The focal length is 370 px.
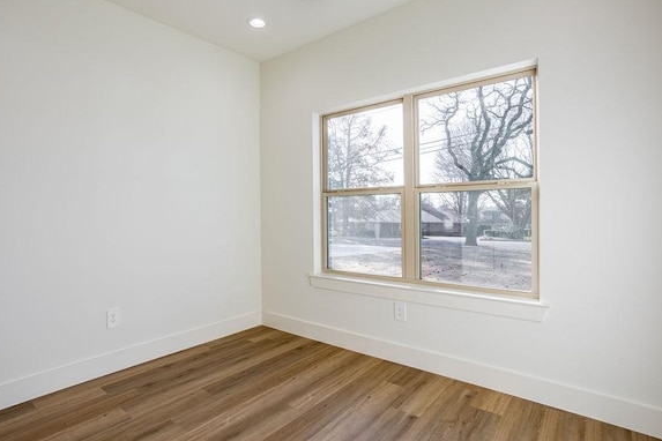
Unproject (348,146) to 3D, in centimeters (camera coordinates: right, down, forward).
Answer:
(15, -66, 324)

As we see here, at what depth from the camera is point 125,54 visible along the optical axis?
265 cm

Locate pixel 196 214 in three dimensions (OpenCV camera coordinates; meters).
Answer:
(-1.17, -0.06, 3.14)

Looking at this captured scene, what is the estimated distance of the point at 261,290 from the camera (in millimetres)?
3718

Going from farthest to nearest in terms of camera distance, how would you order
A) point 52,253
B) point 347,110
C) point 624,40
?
point 347,110 → point 52,253 → point 624,40

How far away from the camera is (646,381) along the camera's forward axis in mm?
1928

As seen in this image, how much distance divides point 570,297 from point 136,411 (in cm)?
256

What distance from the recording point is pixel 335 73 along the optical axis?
122 inches

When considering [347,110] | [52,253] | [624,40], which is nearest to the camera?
[624,40]

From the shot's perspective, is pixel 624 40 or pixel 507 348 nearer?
pixel 624 40

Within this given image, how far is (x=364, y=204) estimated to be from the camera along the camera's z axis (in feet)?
10.3

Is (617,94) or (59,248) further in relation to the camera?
(59,248)

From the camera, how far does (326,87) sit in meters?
3.16

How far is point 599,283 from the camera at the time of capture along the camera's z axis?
2031 millimetres

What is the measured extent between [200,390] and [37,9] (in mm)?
2623

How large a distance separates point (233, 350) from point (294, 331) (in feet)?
2.04

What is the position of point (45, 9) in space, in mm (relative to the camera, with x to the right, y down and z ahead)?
(-1817, -1341, 2247)

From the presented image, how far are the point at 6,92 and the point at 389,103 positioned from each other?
2.55 meters

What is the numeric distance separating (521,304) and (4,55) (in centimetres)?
343

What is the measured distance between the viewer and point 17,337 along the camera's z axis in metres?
2.15

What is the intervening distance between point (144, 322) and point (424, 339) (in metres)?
2.12

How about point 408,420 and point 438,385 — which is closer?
point 408,420

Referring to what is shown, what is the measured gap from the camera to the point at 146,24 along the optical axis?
2769 mm
